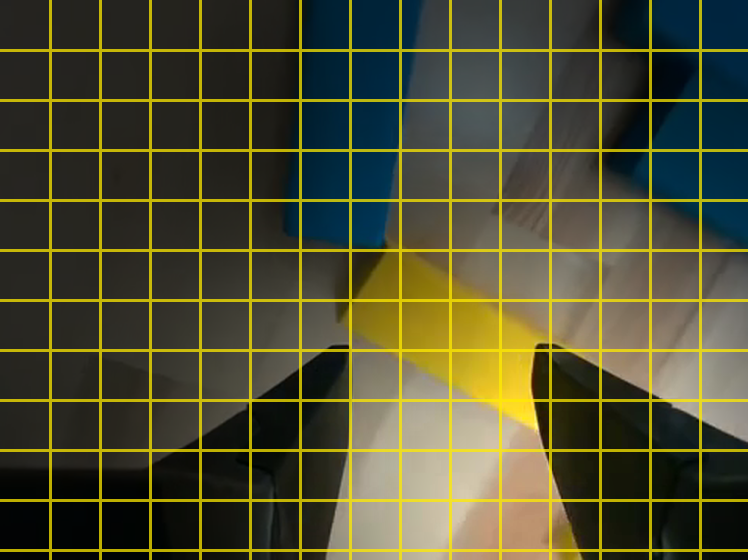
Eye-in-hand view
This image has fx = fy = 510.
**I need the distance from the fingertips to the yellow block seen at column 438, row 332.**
2.7 centimeters

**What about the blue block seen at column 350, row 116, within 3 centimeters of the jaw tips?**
nope

